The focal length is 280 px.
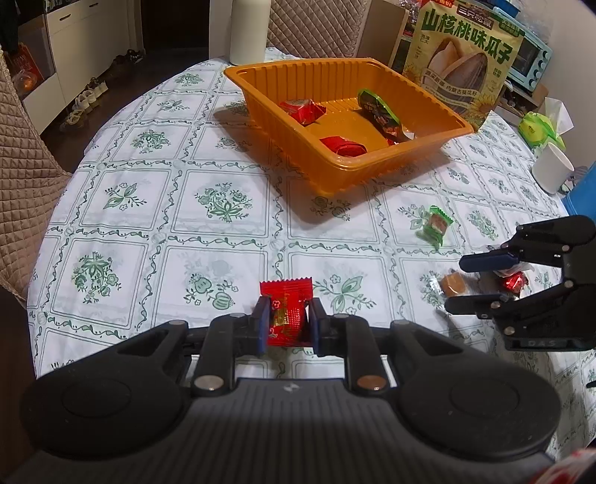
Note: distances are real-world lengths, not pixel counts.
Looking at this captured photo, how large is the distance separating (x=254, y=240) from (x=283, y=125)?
108mm

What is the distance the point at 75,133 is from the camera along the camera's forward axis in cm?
139.8

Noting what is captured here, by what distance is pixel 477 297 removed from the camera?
0.178 m

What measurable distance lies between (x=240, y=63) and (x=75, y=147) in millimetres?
1598

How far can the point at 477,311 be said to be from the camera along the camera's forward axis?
17.4 centimetres

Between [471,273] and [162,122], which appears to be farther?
[162,122]

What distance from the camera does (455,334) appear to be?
20.2 centimetres

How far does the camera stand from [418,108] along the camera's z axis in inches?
14.10

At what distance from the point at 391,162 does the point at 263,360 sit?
0.228 meters

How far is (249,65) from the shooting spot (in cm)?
29.7

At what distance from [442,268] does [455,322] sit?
0.184 ft

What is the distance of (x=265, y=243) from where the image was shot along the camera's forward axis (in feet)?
0.758

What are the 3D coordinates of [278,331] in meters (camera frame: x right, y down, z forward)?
(-0.007, 0.053, 0.145)

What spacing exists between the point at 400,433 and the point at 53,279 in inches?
10.60

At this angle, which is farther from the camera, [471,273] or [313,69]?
[313,69]

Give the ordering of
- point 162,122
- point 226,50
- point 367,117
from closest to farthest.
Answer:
point 162,122
point 367,117
point 226,50

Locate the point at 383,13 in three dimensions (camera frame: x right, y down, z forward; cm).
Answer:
(38.0, -91.0, 81.8)

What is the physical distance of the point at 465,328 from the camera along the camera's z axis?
20.6 centimetres

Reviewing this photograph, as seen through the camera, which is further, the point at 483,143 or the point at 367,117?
the point at 483,143

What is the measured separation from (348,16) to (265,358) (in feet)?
3.877

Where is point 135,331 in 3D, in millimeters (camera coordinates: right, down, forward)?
(-113, 70, 172)

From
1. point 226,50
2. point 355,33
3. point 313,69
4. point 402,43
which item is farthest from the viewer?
point 226,50

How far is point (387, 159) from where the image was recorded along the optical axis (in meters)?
0.219
